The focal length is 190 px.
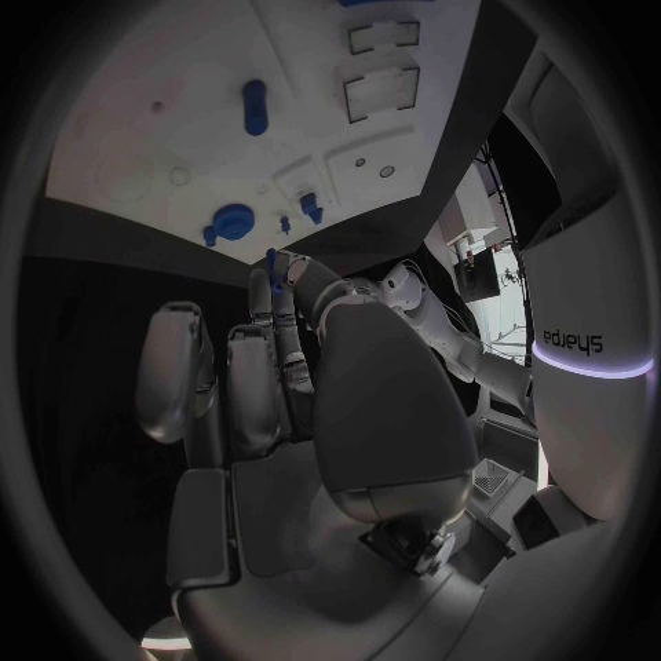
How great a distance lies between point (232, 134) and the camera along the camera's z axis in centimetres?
11.6

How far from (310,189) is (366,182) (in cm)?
8.5

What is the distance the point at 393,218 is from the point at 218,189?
0.359m

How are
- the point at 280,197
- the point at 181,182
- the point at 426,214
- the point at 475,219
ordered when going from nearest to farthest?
the point at 181,182 → the point at 280,197 → the point at 426,214 → the point at 475,219

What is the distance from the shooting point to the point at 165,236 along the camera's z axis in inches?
7.79

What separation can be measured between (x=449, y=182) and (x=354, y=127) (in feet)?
0.809

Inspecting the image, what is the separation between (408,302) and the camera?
0.435 metres

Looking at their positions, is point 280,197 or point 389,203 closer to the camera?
point 280,197

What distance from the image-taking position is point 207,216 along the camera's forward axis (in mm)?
206

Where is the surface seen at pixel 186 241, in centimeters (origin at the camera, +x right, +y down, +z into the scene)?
(-22.0, -11.3, 23.5)

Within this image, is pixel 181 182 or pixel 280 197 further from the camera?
pixel 280 197

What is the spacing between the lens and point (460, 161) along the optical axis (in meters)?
0.212

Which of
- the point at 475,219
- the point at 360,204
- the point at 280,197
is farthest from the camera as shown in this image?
the point at 475,219

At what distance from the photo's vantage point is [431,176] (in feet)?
0.819

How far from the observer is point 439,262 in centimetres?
149.3

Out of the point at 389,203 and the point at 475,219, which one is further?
the point at 475,219

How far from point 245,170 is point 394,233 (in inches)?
16.69

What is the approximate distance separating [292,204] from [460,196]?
1781 mm

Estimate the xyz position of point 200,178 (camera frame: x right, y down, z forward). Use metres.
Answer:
(-0.132, -0.129, 0.146)

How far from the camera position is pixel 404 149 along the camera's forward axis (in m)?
0.184

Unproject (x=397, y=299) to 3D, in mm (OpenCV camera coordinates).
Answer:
(175, -60, 431)

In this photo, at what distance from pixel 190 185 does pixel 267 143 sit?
0.302ft

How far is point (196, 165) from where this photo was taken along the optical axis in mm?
129
